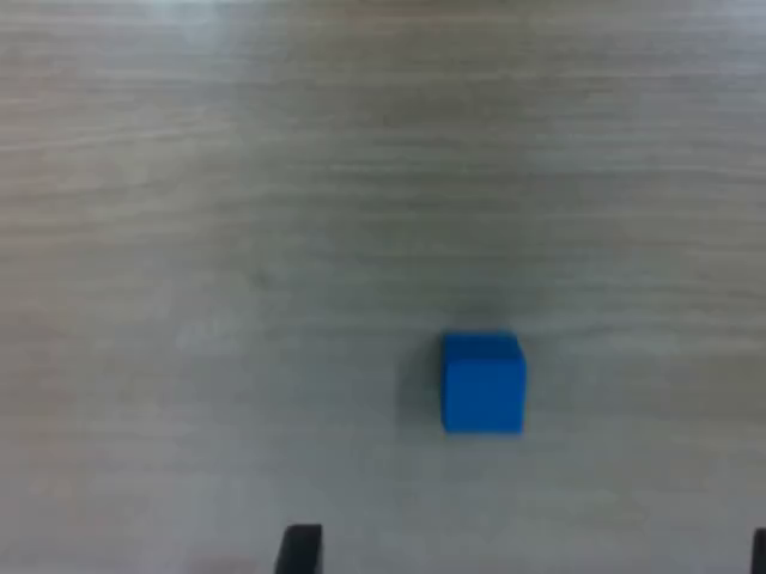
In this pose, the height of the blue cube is 1.2 inches.
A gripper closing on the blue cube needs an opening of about 1.0 inches.
